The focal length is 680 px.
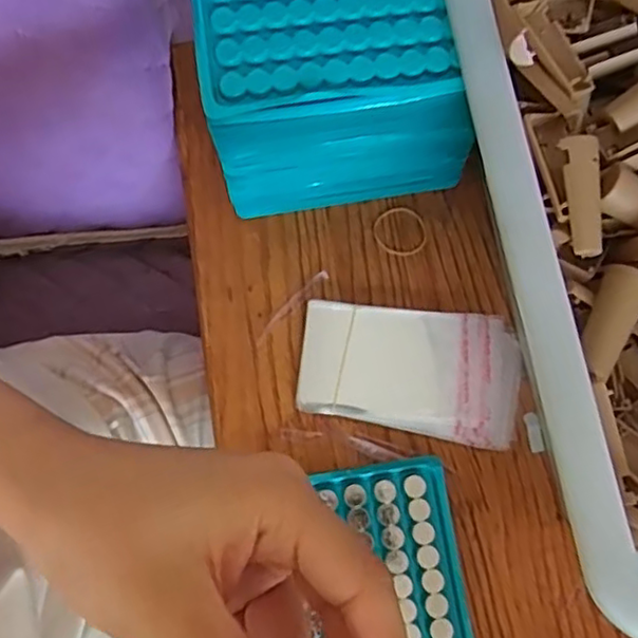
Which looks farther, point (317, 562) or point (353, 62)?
point (353, 62)

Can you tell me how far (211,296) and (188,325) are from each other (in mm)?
98

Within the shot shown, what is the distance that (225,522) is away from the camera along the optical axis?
0.18 m

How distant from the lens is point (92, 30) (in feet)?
1.12

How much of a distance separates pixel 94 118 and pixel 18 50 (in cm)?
5.6

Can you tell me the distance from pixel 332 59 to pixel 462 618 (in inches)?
10.78

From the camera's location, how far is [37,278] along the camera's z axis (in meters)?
0.51

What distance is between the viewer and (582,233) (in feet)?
0.93

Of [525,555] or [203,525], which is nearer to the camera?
[203,525]

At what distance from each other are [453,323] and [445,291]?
2.2 centimetres

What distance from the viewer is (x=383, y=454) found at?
0.36m

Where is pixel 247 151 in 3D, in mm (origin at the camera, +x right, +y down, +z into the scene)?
(-34, -80, 326)

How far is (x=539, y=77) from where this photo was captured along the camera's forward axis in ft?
0.95

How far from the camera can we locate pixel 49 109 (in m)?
0.38

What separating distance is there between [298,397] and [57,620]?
15.7cm

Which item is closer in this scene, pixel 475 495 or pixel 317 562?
pixel 317 562

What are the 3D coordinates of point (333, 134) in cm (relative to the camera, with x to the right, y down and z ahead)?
(0.7, -8.7, 32.3)

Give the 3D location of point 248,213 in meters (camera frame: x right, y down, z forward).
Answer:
(-0.041, -0.061, 0.394)

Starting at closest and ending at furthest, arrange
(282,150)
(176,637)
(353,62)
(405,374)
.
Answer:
(176,637), (353,62), (282,150), (405,374)

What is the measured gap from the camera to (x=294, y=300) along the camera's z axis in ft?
1.29

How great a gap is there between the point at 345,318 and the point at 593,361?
0.461 feet

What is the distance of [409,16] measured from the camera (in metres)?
0.30

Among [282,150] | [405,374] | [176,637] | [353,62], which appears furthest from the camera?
[405,374]
